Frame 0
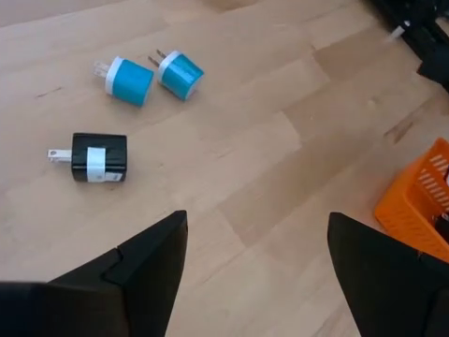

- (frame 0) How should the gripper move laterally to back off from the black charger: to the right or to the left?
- right
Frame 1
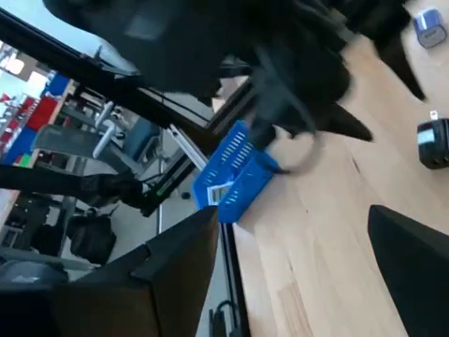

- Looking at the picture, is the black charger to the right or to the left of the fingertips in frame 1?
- right
